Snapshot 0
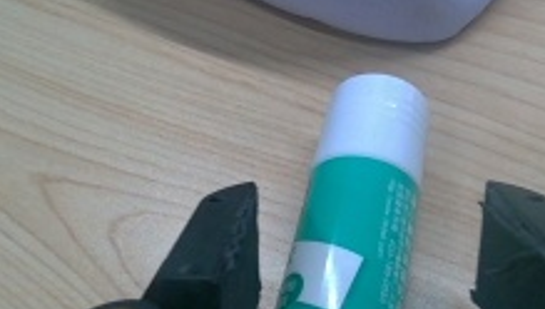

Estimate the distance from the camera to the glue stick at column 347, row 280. 9.4 centimeters
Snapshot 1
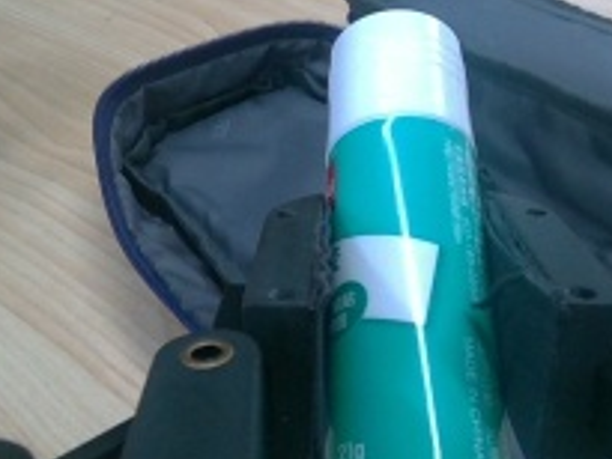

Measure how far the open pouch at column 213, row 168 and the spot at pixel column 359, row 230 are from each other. 17.7 centimeters
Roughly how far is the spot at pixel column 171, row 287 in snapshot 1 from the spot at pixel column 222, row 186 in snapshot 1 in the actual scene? 6.8 centimeters
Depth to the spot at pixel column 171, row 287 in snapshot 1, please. 19.8 centimeters
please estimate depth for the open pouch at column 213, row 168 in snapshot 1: 26.4 centimeters
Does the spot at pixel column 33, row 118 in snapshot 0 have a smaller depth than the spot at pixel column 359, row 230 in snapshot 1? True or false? false
